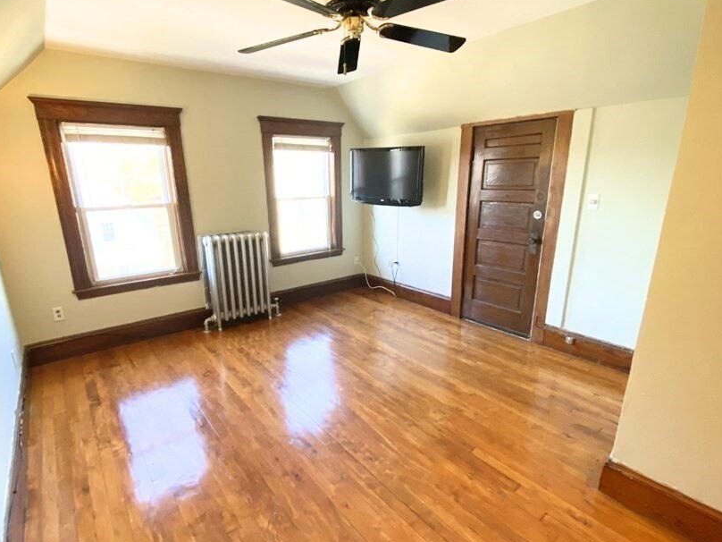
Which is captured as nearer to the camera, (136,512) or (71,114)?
(136,512)

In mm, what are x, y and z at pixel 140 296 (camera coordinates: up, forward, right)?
(-240, 3328, -2062)

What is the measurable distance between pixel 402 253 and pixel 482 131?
1625 mm

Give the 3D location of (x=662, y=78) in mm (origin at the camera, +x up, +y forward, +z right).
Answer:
(1206, 2482, 1883)

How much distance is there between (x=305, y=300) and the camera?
4528mm

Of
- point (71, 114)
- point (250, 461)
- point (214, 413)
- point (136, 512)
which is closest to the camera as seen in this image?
point (136, 512)

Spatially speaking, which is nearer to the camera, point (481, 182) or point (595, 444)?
point (595, 444)

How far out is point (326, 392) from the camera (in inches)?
103

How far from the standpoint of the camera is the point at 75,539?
149cm

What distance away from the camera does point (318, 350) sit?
3.27 metres

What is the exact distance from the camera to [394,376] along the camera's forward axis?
2.84 m

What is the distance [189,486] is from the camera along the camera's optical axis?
1780 mm

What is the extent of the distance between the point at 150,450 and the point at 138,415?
396mm

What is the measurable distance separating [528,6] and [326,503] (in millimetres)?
2965

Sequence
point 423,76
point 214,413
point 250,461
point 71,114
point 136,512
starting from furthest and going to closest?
point 423,76 → point 71,114 → point 214,413 → point 250,461 → point 136,512

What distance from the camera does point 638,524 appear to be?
1683 millimetres

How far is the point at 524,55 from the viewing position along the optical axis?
2775 millimetres

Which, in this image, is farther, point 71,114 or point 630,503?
point 71,114

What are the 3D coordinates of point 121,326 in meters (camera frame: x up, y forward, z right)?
(-0.50, 3.24, -2.20)

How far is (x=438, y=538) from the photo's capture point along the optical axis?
1566mm

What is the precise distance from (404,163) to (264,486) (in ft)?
10.7

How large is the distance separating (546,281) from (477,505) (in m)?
2.19

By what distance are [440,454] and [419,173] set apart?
2774 millimetres
